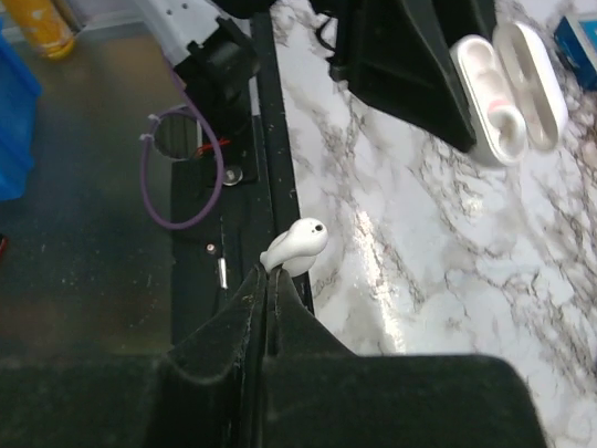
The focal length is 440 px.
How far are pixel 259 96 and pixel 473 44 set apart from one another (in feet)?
1.449

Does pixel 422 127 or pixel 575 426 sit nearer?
pixel 422 127

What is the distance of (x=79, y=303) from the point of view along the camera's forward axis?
19.31 inches

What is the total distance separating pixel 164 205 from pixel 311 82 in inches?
10.70

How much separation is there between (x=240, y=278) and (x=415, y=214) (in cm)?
21.7

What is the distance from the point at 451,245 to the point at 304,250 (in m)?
0.398

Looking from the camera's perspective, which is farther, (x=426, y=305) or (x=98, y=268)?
(x=98, y=268)

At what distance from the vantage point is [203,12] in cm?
44.1

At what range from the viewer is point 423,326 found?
0.455m

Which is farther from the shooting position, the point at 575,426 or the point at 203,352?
the point at 575,426

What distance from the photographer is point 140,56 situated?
2.195ft

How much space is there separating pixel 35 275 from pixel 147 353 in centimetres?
17.9

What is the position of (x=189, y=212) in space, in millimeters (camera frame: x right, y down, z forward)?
(-134, -14, 533)

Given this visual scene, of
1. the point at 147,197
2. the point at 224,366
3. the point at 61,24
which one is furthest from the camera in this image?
the point at 61,24

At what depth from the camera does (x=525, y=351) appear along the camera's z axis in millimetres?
438

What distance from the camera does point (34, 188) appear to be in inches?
22.38

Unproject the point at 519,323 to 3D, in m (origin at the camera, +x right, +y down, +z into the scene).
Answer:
(0.227, 0.102, 0.450)

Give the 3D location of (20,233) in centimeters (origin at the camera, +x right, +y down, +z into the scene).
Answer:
(-35.3, 1.3, 53.8)

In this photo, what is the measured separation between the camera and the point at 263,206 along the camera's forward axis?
0.535m

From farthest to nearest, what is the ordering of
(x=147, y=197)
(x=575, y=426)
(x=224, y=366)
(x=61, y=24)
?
1. (x=61, y=24)
2. (x=147, y=197)
3. (x=575, y=426)
4. (x=224, y=366)

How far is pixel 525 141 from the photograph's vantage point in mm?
203

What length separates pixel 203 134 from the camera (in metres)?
0.582
